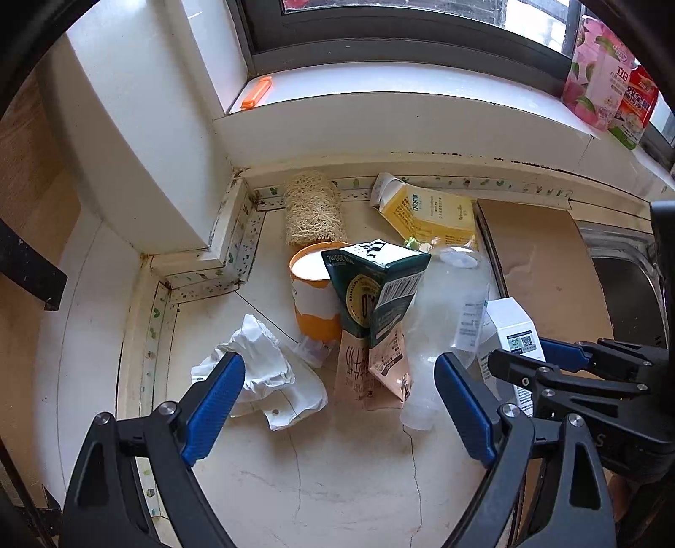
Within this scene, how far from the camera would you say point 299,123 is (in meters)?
0.21

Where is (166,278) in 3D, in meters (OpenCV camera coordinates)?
(-0.178, -0.007, 0.233)

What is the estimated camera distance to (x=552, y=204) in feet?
0.81

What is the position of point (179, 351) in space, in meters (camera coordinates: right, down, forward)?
(-0.153, 0.064, 0.215)

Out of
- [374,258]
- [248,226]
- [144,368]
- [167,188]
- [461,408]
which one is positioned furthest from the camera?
[248,226]

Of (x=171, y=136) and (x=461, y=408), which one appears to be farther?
(x=171, y=136)

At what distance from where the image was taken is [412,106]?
192mm

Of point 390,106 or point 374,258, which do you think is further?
point 390,106

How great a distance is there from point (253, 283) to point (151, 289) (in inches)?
4.44

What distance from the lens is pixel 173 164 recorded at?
153 millimetres

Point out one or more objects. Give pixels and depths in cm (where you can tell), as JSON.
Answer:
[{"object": "loofah", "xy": [312, 207], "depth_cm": 21.2}, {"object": "orange clip", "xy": [255, 97], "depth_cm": 18.9}, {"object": "yellow carton", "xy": [430, 210], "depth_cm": 25.1}, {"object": "clear plastic bottle", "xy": [446, 304]}, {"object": "orange cup", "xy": [312, 295], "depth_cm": 16.4}]

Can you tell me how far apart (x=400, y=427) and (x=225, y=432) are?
144mm

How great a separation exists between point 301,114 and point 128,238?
0.20 metres

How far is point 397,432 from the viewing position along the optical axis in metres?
0.17

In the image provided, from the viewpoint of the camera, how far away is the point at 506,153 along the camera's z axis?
0.23m

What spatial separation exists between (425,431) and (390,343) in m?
0.09

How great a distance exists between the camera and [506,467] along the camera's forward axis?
4.5cm

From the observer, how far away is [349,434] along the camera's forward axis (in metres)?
0.17
